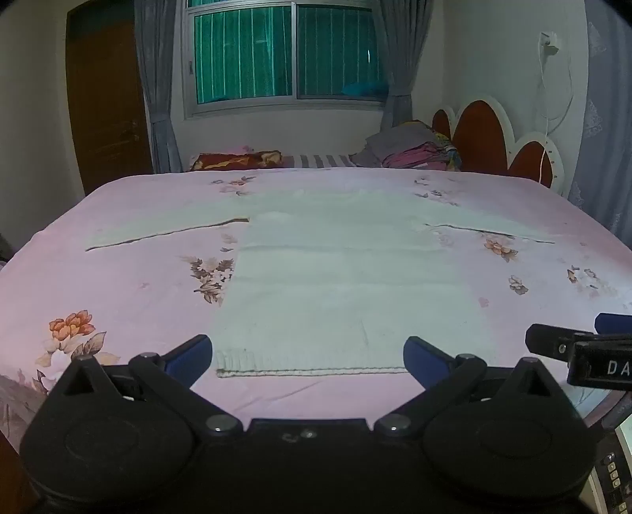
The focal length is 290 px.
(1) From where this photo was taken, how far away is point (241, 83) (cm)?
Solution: 189.0 centimeters
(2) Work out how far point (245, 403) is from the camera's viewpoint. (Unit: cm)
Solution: 25.8 centimeters
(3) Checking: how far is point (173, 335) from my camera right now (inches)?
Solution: 12.9 inches
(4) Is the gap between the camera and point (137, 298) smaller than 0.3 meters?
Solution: Nope
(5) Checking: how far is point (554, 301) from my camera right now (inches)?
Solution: 14.3 inches
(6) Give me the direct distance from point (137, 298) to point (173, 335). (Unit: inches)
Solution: 4.2 inches
